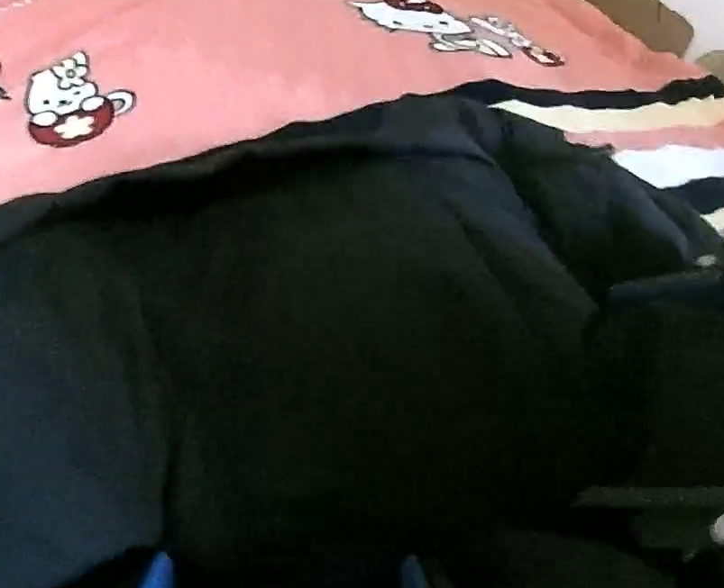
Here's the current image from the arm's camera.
- How far from the camera would you say the dark puffy jacket at (x=279, y=369) is? Reply in plain English.
- 5.4 inches or so.
- How far from the camera would you say the bed at (x=205, y=45) is? Reply in plain English.
- 18.7 inches or so.
- How far from the camera would you say point (x=519, y=530) is? Reply in plain English.
- 4.9 inches or so.
- How far from the camera would you say point (x=502, y=342) is? Reply in plain English.
- 6.0 inches or so.
- How far from the camera would you say point (x=656, y=67) is? Reply in plain English.
- 26.7 inches or so.
- How far from the camera would you say point (x=7, y=183) is? Reply in plain English.
- 12.4 inches or so.
